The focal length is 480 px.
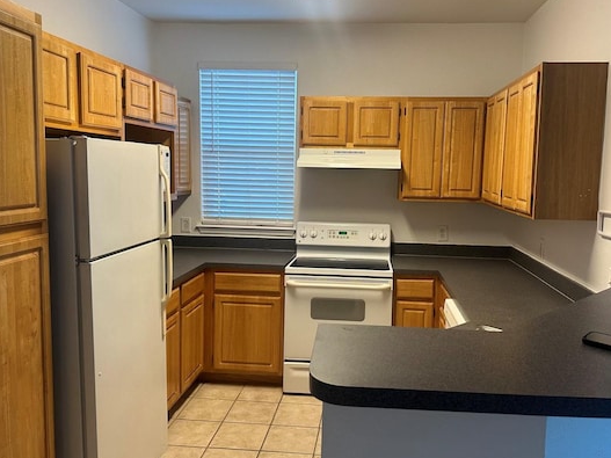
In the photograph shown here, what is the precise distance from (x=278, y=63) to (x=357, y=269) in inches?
67.5

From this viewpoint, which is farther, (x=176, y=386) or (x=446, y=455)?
(x=176, y=386)

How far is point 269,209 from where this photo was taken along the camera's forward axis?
3.88 m

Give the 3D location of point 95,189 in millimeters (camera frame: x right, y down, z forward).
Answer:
(-801, -152, 1877)

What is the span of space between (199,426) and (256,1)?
270cm

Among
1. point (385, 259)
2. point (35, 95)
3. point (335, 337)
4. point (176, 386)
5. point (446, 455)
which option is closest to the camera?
point (446, 455)

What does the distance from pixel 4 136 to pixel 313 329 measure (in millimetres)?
2258

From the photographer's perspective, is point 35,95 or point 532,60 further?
point 532,60

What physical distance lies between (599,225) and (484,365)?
1445 millimetres

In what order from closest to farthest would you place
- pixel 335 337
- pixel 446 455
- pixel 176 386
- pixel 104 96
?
1. pixel 446 455
2. pixel 335 337
3. pixel 104 96
4. pixel 176 386

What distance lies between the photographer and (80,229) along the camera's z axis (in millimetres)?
1865

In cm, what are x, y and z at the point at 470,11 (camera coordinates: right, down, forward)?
(112, -148, 319)

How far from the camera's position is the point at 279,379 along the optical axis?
348cm

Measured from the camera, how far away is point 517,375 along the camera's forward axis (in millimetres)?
1011

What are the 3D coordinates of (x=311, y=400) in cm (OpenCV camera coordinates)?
(4, 116, 329)

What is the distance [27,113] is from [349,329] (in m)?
1.29

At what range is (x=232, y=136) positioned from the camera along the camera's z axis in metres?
3.84

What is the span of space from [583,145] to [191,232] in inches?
113

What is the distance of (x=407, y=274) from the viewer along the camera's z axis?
3222 mm

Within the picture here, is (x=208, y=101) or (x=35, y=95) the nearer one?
(x=35, y=95)

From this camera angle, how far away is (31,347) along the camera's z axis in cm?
175

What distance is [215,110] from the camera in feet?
12.6

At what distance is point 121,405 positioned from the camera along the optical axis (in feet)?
7.00
